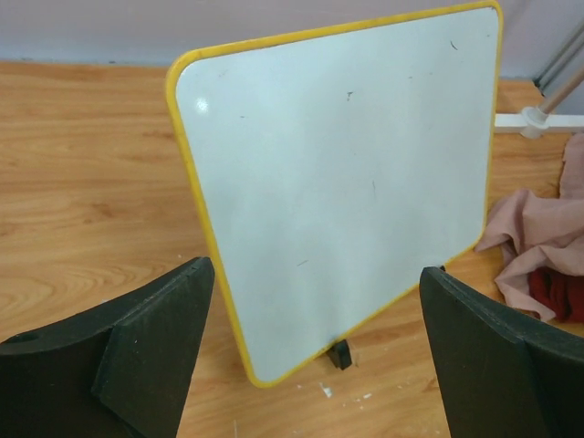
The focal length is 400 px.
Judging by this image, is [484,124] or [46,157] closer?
[484,124]

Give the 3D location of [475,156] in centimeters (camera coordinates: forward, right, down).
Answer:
(42.6, 20.5, -7.0)

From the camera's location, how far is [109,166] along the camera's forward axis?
471 millimetres

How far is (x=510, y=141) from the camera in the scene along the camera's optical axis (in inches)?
26.26

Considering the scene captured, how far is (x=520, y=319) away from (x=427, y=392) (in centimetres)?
36.1

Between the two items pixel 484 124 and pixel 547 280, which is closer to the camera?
pixel 484 124

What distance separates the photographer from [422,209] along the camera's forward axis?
398mm

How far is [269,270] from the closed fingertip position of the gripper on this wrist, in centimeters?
16.4

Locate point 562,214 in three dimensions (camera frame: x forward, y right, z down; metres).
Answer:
(0.421, 0.304, -0.005)

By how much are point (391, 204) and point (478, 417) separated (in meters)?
0.287

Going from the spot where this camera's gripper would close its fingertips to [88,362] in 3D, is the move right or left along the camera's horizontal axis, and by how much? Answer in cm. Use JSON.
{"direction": "left", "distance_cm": 4.6}

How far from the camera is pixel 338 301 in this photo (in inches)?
14.50

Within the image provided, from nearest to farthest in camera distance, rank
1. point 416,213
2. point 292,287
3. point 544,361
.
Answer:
point 544,361
point 292,287
point 416,213

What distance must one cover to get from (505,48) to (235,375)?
0.773 meters

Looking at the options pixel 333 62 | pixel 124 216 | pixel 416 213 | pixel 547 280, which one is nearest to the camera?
pixel 333 62

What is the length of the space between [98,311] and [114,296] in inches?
12.89

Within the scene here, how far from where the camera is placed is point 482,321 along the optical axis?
91 millimetres

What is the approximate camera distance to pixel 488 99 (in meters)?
0.406

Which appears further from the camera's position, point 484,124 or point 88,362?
point 484,124

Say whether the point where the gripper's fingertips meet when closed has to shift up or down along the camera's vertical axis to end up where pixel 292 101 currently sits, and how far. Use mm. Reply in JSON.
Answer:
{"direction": "up", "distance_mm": 101}

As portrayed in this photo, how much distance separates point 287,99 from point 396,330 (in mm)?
288

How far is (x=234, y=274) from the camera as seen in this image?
0.956 ft

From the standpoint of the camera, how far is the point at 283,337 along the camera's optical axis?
340mm

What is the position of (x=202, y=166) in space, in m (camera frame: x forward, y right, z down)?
(0.254, -0.056, -0.033)

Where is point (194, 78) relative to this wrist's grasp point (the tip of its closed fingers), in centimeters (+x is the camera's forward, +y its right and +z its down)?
(8.6, -6.5, -10.3)

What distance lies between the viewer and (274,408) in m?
0.366

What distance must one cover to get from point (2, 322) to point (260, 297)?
0.239 meters
